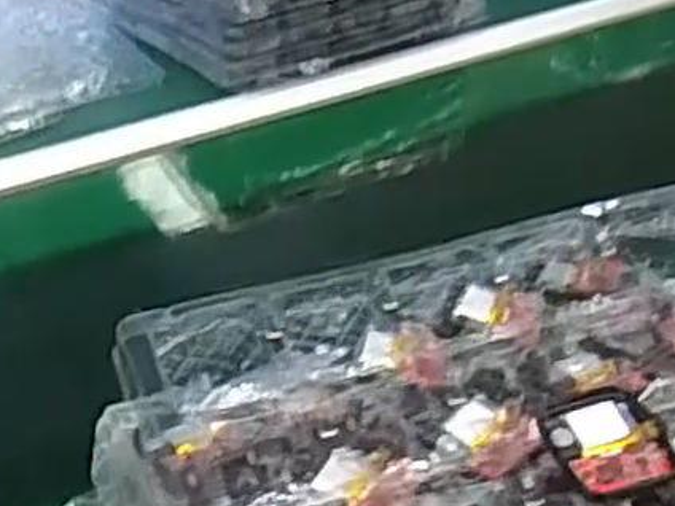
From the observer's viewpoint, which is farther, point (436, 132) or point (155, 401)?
point (436, 132)

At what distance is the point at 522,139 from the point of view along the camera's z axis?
1.516 metres

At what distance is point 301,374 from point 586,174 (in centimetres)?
117.2

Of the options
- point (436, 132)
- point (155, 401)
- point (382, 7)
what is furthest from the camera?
point (436, 132)

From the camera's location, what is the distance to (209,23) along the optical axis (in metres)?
0.889

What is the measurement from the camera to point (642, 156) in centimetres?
149.4

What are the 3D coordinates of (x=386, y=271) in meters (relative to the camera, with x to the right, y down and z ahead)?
(0.020, 0.008, 0.464)

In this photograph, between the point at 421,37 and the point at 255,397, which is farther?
the point at 421,37

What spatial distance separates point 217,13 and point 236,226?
0.672 ft

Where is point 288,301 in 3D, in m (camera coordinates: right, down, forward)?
(-0.019, 0.020, 0.448)

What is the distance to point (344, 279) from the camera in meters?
0.458

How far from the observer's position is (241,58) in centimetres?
89.0

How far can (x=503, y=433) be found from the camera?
1.312ft

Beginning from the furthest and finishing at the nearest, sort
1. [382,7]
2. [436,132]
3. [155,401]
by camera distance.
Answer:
[436,132] → [382,7] → [155,401]

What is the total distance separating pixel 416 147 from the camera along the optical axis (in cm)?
105.1

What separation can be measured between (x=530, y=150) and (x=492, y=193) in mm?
78

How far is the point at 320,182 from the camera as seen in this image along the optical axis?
3.326 feet

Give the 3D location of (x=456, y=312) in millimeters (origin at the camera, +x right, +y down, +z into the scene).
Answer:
(50, 25, 467)

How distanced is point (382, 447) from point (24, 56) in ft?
1.964

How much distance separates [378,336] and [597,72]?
807 mm

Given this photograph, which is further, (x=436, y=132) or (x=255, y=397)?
(x=436, y=132)

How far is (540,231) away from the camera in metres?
0.493

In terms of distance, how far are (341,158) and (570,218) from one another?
50.8 cm
